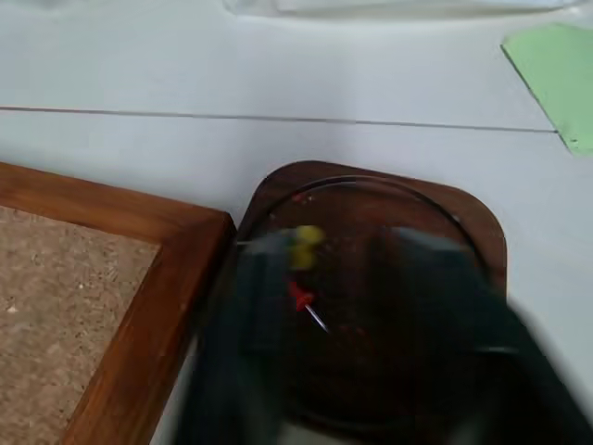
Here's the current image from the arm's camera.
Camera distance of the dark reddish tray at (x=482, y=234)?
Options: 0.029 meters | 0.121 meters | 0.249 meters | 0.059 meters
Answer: 0.121 meters
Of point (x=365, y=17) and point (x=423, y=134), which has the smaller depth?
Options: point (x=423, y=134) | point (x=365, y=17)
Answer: point (x=423, y=134)
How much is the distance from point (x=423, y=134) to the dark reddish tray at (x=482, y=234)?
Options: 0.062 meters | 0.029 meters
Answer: 0.062 meters
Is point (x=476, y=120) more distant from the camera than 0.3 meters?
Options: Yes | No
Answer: No
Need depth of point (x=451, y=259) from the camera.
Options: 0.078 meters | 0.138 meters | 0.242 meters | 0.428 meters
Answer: 0.078 meters
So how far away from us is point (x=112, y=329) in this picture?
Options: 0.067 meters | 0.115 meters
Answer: 0.115 meters
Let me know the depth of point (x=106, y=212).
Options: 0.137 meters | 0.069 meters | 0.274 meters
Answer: 0.137 meters
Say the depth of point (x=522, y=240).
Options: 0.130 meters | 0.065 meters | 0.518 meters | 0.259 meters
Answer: 0.130 meters
